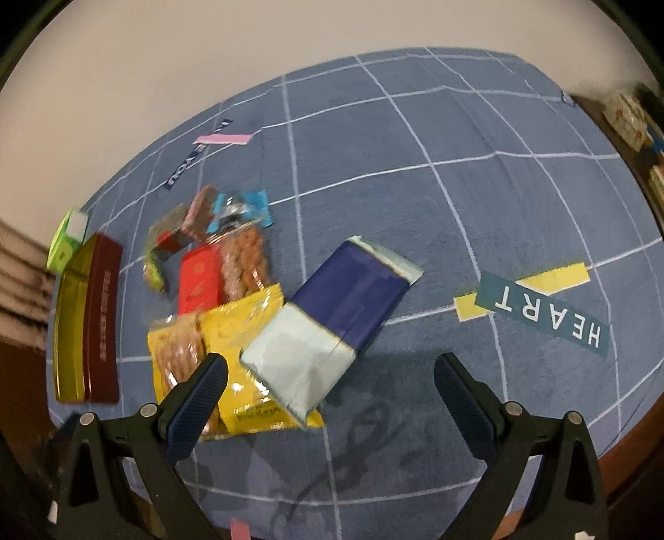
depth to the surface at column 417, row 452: 135 mm
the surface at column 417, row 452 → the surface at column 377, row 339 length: 86 mm
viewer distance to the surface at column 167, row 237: 224 mm
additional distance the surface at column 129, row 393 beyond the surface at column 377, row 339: 38 mm
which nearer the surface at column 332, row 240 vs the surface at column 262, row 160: The surface at column 332, row 240
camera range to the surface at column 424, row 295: 170 mm
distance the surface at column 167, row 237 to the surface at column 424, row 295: 248 mm
